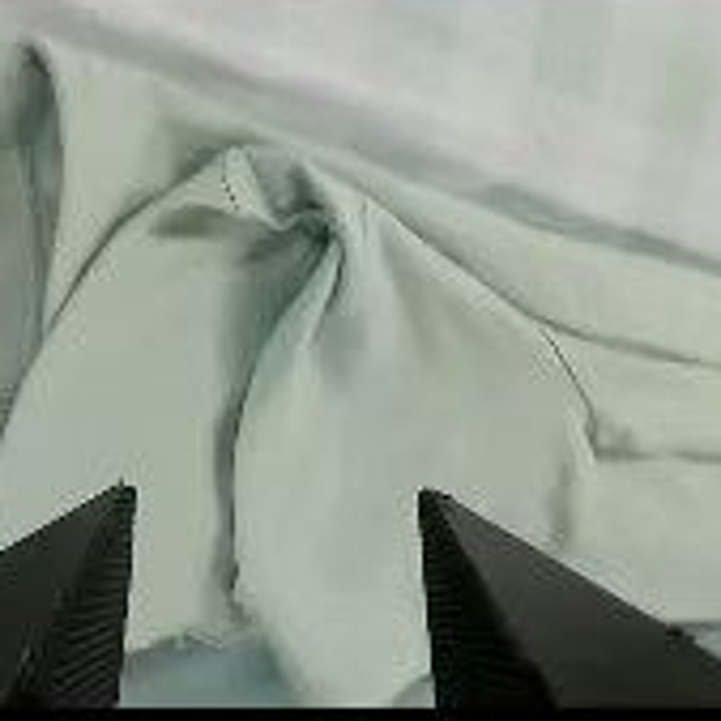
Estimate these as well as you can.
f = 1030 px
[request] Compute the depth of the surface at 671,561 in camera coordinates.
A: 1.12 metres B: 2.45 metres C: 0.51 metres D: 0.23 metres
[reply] C
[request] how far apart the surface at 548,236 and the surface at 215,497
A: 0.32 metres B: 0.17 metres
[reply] B
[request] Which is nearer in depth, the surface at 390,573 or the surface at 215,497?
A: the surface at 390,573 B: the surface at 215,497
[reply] B
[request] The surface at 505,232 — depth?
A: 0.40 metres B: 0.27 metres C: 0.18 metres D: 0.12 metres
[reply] A
